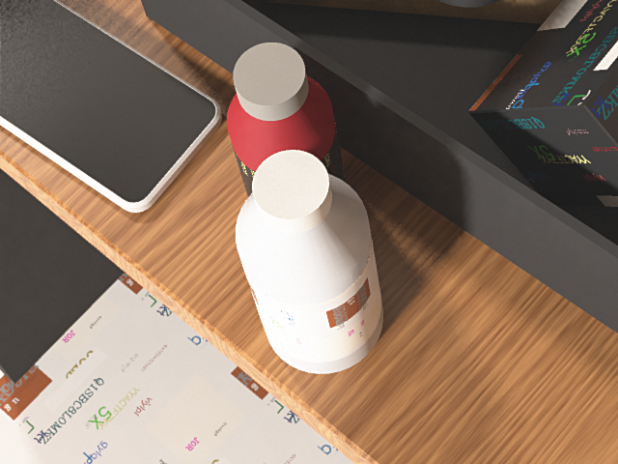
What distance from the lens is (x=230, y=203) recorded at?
31.35 inches

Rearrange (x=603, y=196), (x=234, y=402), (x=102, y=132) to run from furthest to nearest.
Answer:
(x=234, y=402) > (x=102, y=132) > (x=603, y=196)

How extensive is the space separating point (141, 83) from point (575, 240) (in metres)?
0.242

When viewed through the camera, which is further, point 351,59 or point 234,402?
point 234,402

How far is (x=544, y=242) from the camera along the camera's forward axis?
2.372ft

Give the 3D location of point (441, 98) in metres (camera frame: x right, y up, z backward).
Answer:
(0.064, 0.065, -0.805)

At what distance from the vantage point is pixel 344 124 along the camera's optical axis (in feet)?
2.545

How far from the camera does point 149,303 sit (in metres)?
1.752

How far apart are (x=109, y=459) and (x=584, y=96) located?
109.0 centimetres

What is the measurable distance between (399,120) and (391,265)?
0.263 ft

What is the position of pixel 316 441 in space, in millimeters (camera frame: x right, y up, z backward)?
(7, -210, -1669)

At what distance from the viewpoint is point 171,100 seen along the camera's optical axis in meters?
0.814

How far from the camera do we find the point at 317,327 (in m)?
0.703

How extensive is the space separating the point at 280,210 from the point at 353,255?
1.81 inches

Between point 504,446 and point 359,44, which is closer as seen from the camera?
point 504,446

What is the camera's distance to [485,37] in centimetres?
81.7

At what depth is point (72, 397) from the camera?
1716 mm

